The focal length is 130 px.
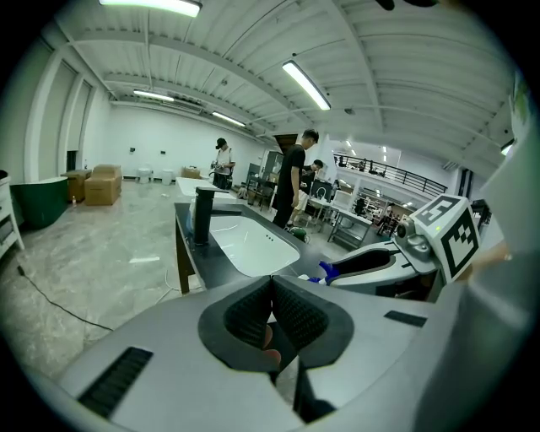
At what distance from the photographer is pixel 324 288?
78 millimetres

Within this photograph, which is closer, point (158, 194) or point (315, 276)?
point (315, 276)

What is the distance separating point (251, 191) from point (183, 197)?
286.5 centimetres

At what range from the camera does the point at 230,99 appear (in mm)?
2917

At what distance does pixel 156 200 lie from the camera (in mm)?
2343

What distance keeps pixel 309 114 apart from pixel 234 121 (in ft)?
8.15

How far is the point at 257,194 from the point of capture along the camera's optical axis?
13.519 feet

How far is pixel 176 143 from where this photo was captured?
3.58 m

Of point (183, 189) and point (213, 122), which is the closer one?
point (183, 189)

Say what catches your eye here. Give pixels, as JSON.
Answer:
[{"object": "bottle", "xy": [326, 272]}]

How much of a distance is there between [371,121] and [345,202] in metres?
2.09

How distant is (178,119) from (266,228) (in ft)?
17.58

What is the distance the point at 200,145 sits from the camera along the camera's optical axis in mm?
4141

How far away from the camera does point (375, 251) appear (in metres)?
0.16

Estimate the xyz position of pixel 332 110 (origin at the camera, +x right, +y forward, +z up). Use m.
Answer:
(1.473, 2.364, 2.478)

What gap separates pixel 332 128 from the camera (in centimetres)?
314.2

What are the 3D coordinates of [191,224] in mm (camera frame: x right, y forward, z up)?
(-265, 390, -31)

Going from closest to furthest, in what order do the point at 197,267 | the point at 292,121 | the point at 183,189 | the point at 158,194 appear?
1. the point at 197,267
2. the point at 183,189
3. the point at 158,194
4. the point at 292,121
